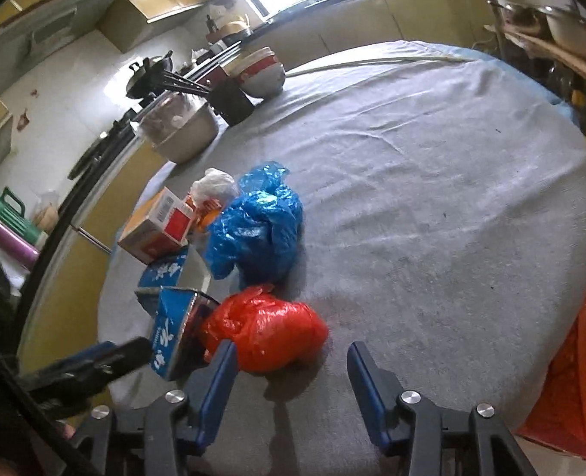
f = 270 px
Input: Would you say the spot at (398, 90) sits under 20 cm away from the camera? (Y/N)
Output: N
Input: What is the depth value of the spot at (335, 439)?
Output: 11.8 cm
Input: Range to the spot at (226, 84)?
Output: 49.4 cm
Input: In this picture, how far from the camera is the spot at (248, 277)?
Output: 19.3 cm
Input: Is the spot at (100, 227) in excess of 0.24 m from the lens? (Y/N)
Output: Y
